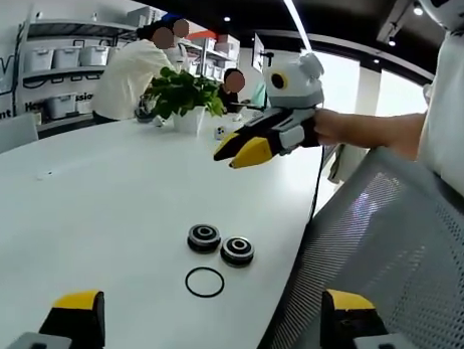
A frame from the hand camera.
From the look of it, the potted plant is 81.2 centimetres from the camera.
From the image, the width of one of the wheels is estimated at 4.1 centimetres.
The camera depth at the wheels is 26.9 centimetres.
